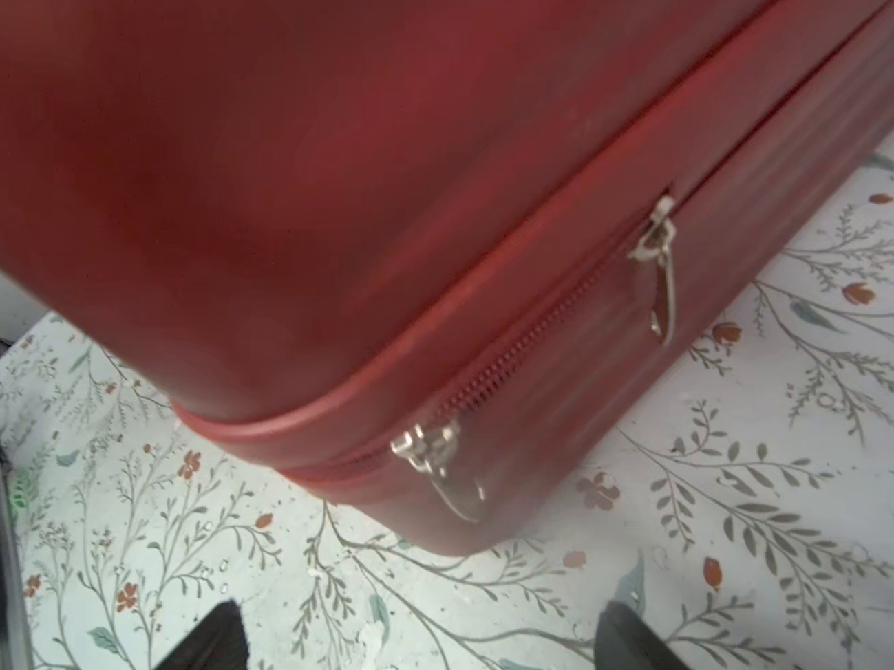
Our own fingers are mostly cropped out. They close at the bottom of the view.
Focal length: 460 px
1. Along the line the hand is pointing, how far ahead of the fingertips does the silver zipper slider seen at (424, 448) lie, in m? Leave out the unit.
0.018
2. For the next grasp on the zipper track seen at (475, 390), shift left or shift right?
right
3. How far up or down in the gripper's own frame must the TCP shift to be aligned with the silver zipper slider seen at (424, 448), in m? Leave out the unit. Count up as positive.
0.031
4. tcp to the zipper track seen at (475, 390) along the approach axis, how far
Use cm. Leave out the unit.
2.7
